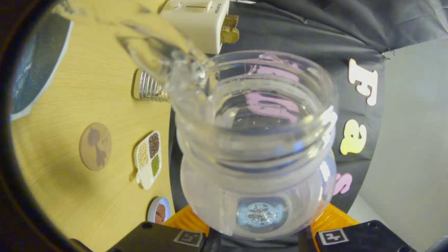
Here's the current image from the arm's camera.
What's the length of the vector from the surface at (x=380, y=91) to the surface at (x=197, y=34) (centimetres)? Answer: 124.6 centimetres
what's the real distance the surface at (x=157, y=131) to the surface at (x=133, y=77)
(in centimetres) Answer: 20.3 centimetres
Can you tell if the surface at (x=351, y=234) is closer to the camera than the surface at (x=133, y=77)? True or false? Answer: true
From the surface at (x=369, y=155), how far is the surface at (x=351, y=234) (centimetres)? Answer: 125.3 centimetres
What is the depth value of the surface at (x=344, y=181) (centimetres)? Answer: 86.1 centimetres
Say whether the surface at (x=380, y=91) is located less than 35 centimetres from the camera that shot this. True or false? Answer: false
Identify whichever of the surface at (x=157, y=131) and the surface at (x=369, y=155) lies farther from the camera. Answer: the surface at (x=369, y=155)
